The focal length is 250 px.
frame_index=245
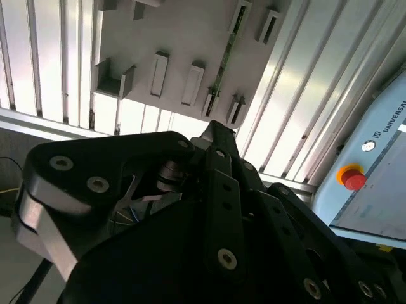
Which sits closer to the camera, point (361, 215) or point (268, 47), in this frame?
Point (268, 47).
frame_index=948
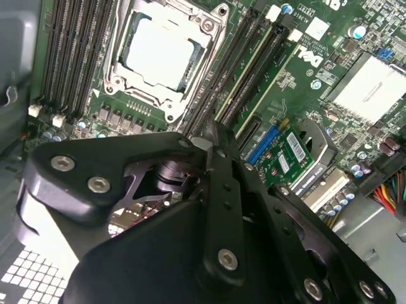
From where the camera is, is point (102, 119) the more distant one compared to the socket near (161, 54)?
Yes.
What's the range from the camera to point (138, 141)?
~0.103 metres.
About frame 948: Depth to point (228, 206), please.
~0.088 metres.
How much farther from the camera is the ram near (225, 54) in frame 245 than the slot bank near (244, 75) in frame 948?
0.115 metres.
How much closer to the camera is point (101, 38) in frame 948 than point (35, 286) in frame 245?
0.873 metres.
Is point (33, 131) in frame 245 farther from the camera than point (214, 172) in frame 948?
Yes.
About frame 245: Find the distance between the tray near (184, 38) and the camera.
~0.307 metres.
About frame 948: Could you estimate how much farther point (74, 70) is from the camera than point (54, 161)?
~0.130 metres.
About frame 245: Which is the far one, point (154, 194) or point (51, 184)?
Point (154, 194).
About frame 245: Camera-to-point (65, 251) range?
~0.067 metres.
